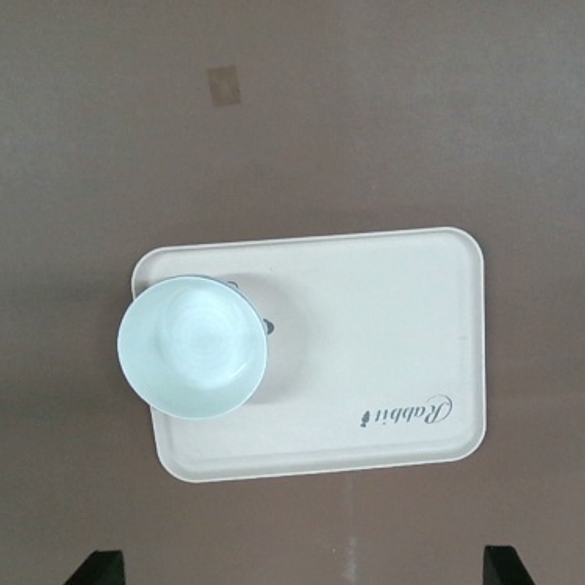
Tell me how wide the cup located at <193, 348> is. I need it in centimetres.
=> Around 11.8 cm.
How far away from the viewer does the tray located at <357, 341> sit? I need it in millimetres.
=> Around 550 mm.
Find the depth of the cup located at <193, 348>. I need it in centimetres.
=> Around 52.6 cm.
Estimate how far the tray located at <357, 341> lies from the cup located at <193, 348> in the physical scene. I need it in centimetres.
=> Around 14.5 cm.
